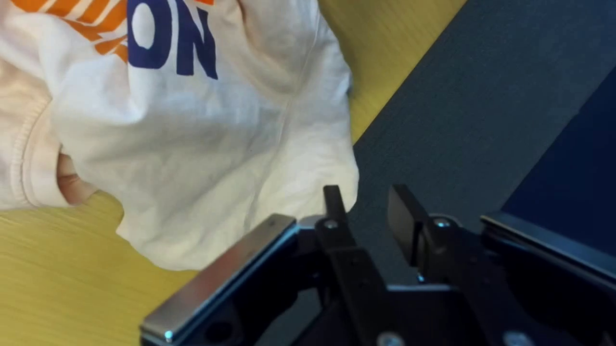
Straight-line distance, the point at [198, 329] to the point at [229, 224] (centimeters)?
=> 16.9
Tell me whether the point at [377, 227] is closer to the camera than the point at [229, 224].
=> No
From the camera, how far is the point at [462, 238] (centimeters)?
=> 11.7
